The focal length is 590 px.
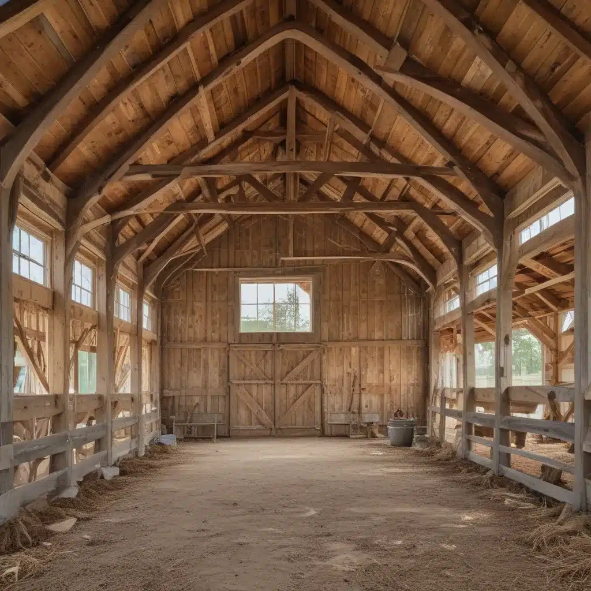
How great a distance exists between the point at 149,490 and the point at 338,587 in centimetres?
447

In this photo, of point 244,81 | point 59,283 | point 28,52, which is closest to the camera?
point 28,52

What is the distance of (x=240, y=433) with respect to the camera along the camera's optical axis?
15477 mm

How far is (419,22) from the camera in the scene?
6.59m

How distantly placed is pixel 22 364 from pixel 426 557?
8.21m

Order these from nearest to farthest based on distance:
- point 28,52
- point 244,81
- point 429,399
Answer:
point 28,52 → point 244,81 → point 429,399

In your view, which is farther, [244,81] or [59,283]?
[244,81]

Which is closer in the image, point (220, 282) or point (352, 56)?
point (352, 56)

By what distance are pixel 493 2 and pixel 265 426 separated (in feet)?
39.4

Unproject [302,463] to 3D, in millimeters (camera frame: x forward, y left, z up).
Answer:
(10438, -129, -2988)

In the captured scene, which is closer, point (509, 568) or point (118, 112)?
point (509, 568)

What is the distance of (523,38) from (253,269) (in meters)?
10.7

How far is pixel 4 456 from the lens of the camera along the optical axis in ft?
17.7

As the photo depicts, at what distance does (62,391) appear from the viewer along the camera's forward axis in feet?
24.1

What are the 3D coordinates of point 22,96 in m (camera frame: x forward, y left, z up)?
(5.89, 2.74, 2.00)

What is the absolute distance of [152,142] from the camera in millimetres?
8180

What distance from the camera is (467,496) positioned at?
23.9ft

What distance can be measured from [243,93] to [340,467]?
6416mm

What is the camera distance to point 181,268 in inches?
611

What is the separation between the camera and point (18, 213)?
680cm

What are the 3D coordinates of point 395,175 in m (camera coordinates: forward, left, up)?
(8.55, -1.45, 1.76)

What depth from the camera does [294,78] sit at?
10023mm

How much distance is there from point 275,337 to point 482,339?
6952 mm
